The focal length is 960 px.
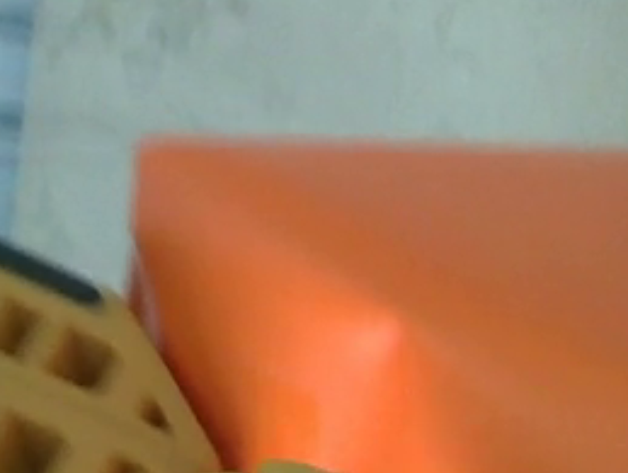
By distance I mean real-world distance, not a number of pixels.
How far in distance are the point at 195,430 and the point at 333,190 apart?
4.2 centimetres

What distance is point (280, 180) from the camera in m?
0.15

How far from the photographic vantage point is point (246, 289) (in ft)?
0.44

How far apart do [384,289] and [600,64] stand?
0.18 m

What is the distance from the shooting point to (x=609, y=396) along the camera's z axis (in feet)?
0.31

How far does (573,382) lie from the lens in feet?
0.32

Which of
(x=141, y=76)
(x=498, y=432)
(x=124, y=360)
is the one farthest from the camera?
(x=141, y=76)

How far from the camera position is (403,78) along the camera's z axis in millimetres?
344

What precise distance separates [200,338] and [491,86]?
0.19 metres

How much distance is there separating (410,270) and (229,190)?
1.45 inches

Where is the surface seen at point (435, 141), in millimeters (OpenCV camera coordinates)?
(41, -33, 330)

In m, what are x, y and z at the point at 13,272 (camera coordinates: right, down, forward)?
(-0.049, 0.006, 0.154)

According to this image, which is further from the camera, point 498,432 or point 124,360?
point 124,360

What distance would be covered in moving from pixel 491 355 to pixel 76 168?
520 mm

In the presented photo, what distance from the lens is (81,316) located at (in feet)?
0.50

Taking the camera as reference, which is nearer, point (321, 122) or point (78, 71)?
point (321, 122)

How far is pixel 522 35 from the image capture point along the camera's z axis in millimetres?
299

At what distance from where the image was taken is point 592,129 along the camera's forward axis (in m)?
0.28

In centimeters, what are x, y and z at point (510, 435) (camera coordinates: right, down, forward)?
(2.0, 2.0, 10.0)

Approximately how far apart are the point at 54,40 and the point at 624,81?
1.459 ft

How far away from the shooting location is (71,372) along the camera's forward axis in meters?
0.15

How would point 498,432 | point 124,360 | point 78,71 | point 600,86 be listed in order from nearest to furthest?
point 498,432 → point 124,360 → point 600,86 → point 78,71

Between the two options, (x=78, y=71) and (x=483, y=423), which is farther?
(x=78, y=71)
